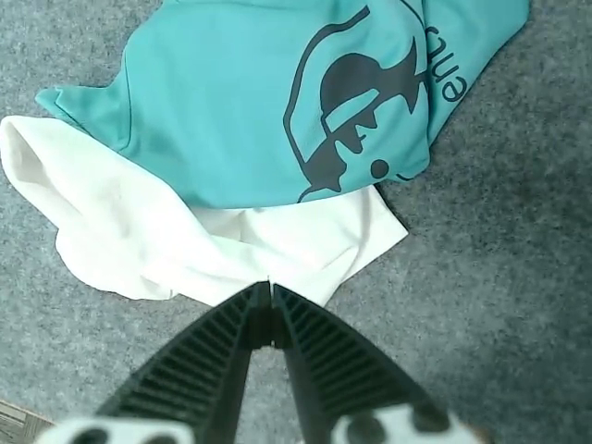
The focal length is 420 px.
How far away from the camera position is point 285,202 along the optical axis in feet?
0.710

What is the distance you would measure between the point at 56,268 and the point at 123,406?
0.751ft

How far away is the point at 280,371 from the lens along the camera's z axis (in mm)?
256

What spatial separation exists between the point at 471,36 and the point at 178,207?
6.70 inches

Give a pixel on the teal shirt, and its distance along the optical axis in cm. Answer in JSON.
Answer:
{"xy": [277, 102], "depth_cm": 21.3}

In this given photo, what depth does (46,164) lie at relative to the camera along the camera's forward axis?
184mm

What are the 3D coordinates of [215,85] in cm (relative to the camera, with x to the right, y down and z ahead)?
(-4.1, -7.1, 21.6)

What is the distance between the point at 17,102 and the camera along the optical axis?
27.7cm

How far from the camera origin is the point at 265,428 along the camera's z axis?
0.259 m

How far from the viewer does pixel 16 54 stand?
0.903 feet

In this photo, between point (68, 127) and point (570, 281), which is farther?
point (570, 281)

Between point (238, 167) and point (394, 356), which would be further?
point (394, 356)

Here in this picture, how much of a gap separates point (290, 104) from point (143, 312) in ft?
0.530

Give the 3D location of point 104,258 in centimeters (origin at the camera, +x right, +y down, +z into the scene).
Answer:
(-9.8, 1.8, 21.5)

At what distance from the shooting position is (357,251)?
223 millimetres

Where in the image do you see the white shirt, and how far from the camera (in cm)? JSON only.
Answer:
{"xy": [138, 249], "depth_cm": 20.6}

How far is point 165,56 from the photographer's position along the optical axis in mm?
219

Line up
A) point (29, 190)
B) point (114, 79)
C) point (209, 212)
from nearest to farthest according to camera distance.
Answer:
point (29, 190)
point (209, 212)
point (114, 79)

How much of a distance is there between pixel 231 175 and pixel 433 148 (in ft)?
0.376
